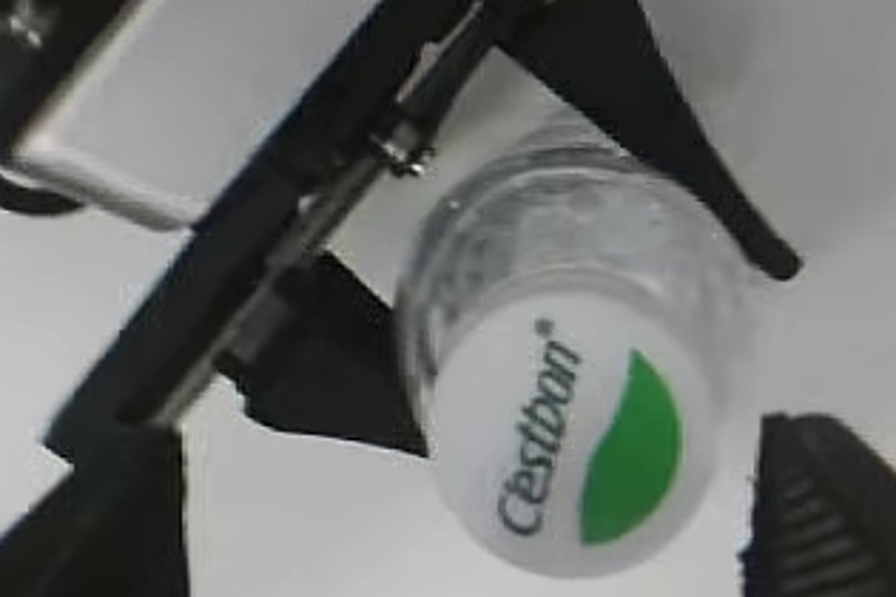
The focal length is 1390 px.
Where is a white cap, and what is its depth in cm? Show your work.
Position in the image: (570, 410)
Edges: (468, 330), (673, 535)
Size in the image = √((673 − 468)² + (535 − 330)²) = 290 px
Physical size ≈ 3.1 cm
Distance from the camera = focal length × physical size ÷ size in the image = 1390 × 3.1 ÷ 290 = 14.9 cm
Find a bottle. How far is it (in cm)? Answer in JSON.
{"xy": [576, 291], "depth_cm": 14.8}
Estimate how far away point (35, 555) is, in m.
0.093
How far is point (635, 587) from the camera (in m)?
0.327
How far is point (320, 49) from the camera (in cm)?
16.3
